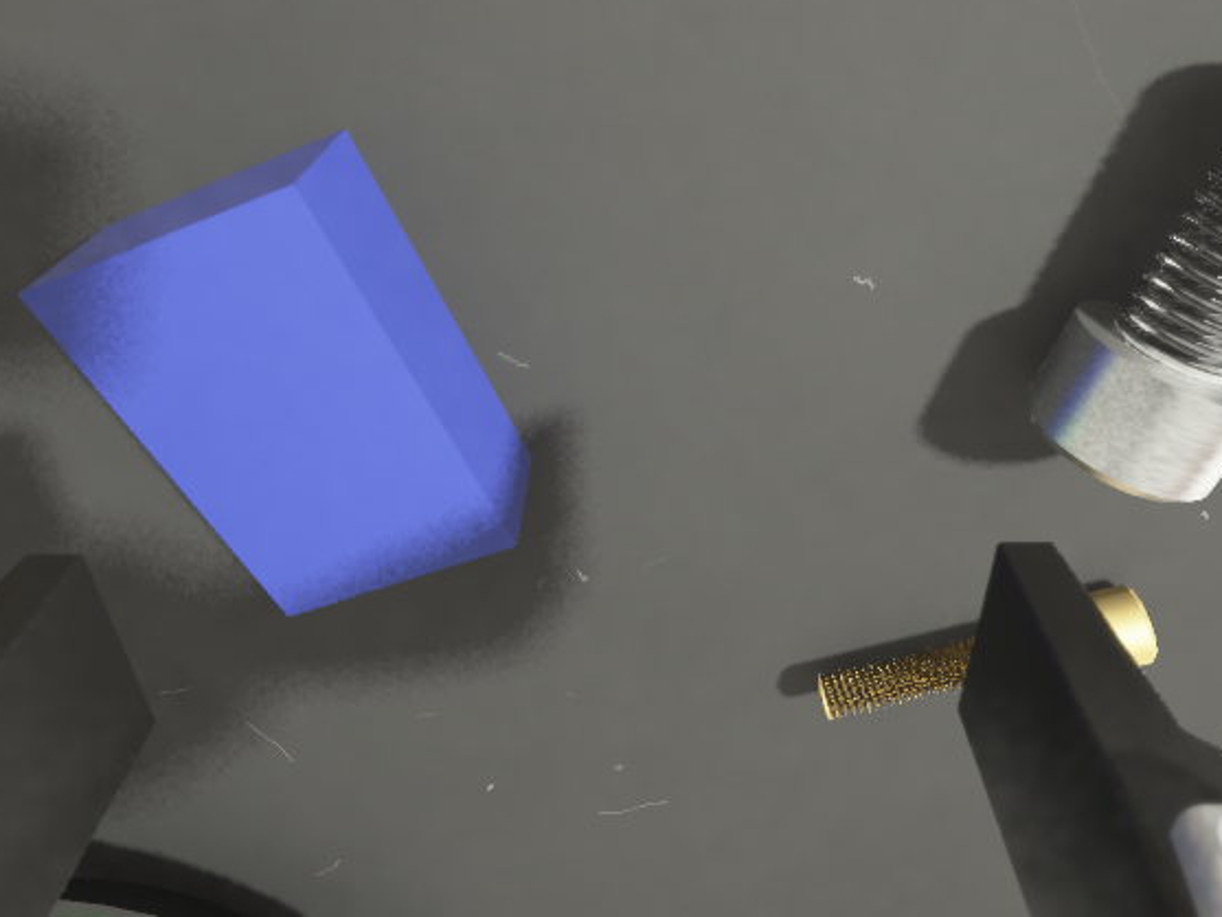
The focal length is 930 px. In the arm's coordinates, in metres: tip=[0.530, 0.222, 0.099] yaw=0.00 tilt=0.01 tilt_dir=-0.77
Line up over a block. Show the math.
Block: pixel (297, 376)
Where the gripper would land: (589, 299)
Gap right in the picture ≈ -0.040 m
Gap up in the picture ≈ 0.001 m
Picture right, in the arm's axes = (cos(yaw), sin(yaw)) = (cos(0.00), sin(0.00)) = (1.000, 0.000)
Picture up, in the arm's axes = (-sin(yaw), cos(yaw)) = (0.000, 1.000)
Move = gap right · picture right + gap up · picture up = -0.040 · (1.000, 0.000) + 0.001 · (0.000, 1.000) = (-0.040, 0.001) m
Target = tip + move = (0.530, 0.222) + (-0.040, 0.001) = (0.490, 0.223) m
Length of the move = √((-0.040)² + 0.001²) = 0.040 m
Lined up already (within 0.02 m)? 0.040 ≥ 0.02, so no
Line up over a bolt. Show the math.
Bolt: pixel (1218, 292)
Where the gripper would land: (589, 299)
Gap right in the picture ≈ 0.090 m
Gap up in the picture ≈ 0.011 m
Picture right, in the arm's axes = (cos(yaw), sin(yaw)) = (cos(0.00), sin(0.00)) = (1.000, 0.000)
Picture up, in the arm's axes = (-sin(yaw), cos(yaw)) = (0.000, 1.000)
Move = gap right · picture right + gap up · picture up = 0.090 · (1.000, 0.000) + 0.011 · (0.000, 1.000) = (0.090, 0.011) m
Target = tip + move = (0.530, 0.222) + (0.090, 0.011) = (0.620, 0.233) m
Length of the move = √(0.090² + 0.011²) = 0.091 m
Lined up already (within 0.02 m)? 0.091 ≥ 0.02, so no
